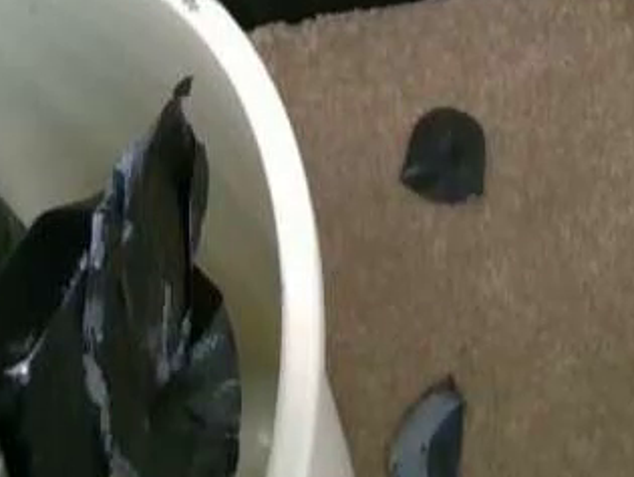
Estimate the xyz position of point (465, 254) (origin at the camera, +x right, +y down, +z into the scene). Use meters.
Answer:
(0.106, 0.009, 0.462)

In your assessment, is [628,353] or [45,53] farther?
[628,353]

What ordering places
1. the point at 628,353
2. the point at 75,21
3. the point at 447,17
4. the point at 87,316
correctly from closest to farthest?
the point at 87,316
the point at 75,21
the point at 628,353
the point at 447,17

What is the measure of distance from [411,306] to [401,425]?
0.061 m

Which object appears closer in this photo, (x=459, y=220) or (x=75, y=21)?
(x=75, y=21)

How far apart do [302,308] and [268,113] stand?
1.95 inches

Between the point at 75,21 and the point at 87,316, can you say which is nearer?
the point at 87,316

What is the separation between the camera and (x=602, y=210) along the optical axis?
44.9 centimetres

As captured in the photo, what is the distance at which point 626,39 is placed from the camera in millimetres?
486

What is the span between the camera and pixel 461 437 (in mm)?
422

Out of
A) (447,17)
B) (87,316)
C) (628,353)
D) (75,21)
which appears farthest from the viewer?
(447,17)

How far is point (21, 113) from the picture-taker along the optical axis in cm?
30.1

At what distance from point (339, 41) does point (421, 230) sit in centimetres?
14.8

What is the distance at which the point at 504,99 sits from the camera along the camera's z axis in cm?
49.2

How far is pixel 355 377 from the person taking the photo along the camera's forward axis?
45.2 cm

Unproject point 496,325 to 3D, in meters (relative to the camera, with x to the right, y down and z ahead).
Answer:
(0.122, 0.044, 0.441)

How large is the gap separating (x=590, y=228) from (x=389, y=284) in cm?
14.7

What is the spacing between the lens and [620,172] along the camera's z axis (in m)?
0.455

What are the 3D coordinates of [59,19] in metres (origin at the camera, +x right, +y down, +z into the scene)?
(-0.099, -0.064, 0.264)

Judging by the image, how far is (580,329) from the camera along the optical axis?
42.7cm

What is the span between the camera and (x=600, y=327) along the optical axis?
424mm

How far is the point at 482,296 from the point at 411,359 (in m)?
0.059

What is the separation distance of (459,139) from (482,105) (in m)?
0.029
